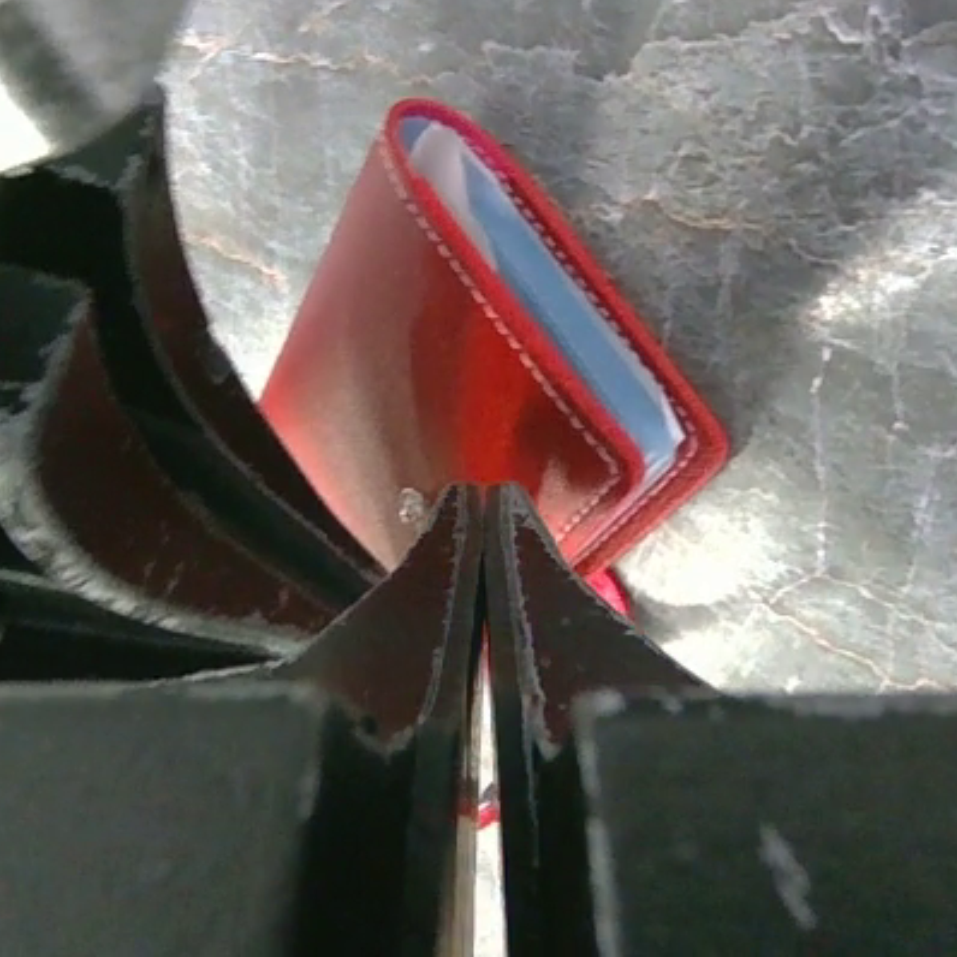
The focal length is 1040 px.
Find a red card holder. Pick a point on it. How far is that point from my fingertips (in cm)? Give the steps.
Where the fingertips would meet: pixel (486, 503), depth ≈ 14.9 cm
Red card holder: pixel (426, 397), depth ≈ 17.1 cm
Ahead = object depth - fingertip depth = 17.1 - 14.9 = 2.2 cm
Right of the fingertips ≈ -1.0 cm
Down from the fingertips ≈ -1.5 cm
Total distance = √(ahead² + right² + down²) = √(2.2² + (-1.0)² + (-1.5)²) = 2.8 cm
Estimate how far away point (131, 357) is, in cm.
12.6
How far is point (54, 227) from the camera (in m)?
0.111
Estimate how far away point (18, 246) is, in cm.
11.1
